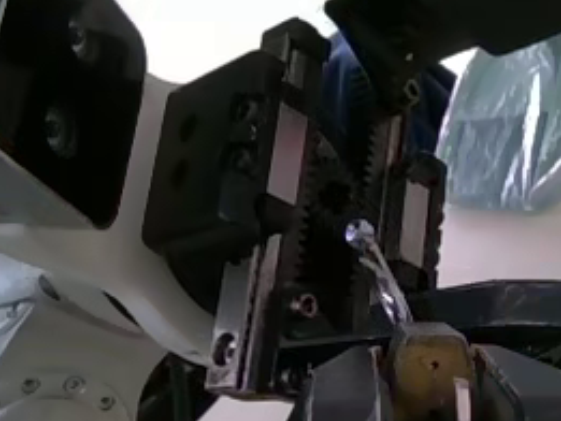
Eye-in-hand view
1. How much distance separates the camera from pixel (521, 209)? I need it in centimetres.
Roughly 52.7 centimetres.
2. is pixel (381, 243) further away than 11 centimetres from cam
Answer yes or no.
Yes.
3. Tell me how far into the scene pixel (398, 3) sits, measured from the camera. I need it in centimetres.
Maybe 16.5 centimetres.
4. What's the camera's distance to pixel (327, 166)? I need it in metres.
Pixel (327, 166) sits about 0.165 metres away.
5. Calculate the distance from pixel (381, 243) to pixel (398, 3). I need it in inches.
Just about 1.8 inches.
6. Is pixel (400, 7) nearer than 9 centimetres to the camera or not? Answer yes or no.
No.
